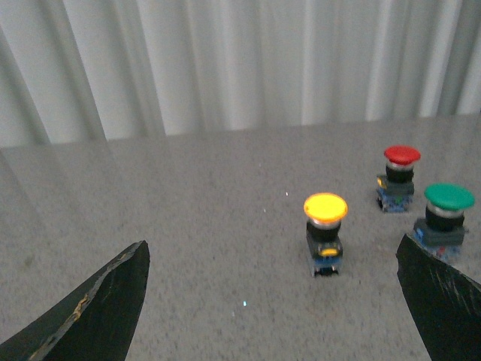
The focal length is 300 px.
Input: If I want a cropped picture showing the green-capped button seen at (446, 195) without the yellow button seen at (323, 207), should I cut from the left or right side?
Output: left
Input: A curtain drawn across the picture starting from the left side would cover which first, the green-capped button seen at (446, 195) or the yellow button seen at (323, 207)?
Output: the yellow button
Input: Quick one, camera's view: which side of the red-capped button seen at (400, 154) is farther from the gripper, left or right?
Output: right
Input: If the robot shifts sideways to the camera's right, does it go toward or away from the red-capped button seen at (400, 154)?
Output: toward
